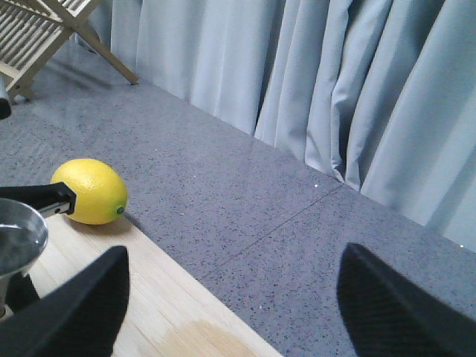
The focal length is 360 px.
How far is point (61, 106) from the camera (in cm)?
67.6
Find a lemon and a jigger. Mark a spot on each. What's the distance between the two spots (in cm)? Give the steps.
Lemon: at (100, 189), depth: about 35.8 cm
Jigger: at (27, 207), depth: about 18.3 cm
Gap in the image plane: about 3.1 cm
Depth gap = 35.8 - 18.3 = 17.5 cm
Straight-line distance = sqrt(gap in the image plane^2 + depth gap^2) = sqrt(3.1^2 + 17.5^2) = 17.8 cm
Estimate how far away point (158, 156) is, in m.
0.580
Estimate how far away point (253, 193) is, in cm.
53.6
